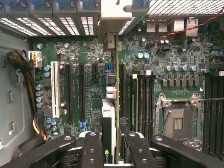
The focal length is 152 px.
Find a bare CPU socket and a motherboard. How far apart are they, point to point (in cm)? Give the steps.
Bare CPU socket: at (177, 124), depth ~ 24.9 cm
Motherboard: at (92, 55), depth ~ 23.8 cm
Difference in the image plane ~ 17.9 cm
Depth difference = 24.9 - 23.8 = 1.1 cm
Total distance = sqrt(difference in the image plane**2 + depth difference**2) = sqrt(17.9**2 + 1.1**2) = 17.9 cm
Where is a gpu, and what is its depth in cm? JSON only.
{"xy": [108, 115], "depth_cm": 12.8}
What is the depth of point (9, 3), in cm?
12.0
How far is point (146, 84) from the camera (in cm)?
23.9
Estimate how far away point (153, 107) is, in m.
0.246
